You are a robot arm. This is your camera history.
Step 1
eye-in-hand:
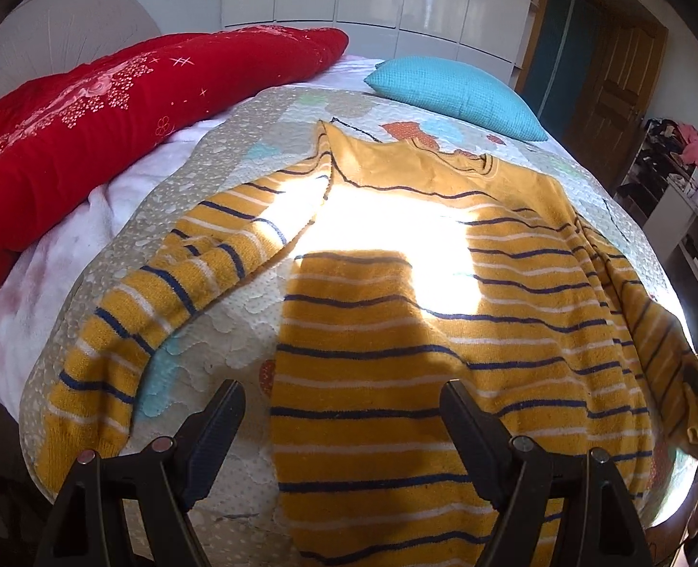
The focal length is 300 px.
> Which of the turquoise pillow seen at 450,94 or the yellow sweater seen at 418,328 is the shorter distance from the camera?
The yellow sweater
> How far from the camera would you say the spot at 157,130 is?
13.3 inches
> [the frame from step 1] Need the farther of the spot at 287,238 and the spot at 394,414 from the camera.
The spot at 287,238
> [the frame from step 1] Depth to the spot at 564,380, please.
6.3 inches
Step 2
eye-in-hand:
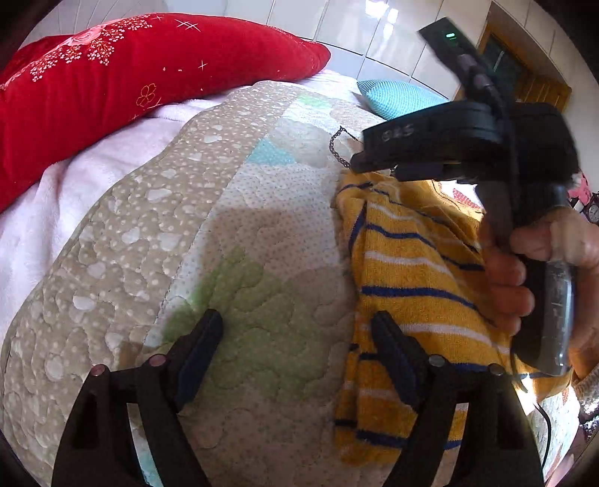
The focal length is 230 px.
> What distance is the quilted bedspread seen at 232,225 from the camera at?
5.7 inches
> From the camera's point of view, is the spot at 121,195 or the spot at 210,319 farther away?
The spot at 121,195
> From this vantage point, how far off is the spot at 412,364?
2.7 inches
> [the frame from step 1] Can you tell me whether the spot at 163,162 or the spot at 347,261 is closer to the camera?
The spot at 347,261
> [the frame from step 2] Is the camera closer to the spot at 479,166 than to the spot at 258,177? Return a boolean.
True
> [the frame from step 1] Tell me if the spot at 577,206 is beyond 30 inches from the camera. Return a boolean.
False
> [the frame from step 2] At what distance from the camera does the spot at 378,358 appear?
3.7 inches
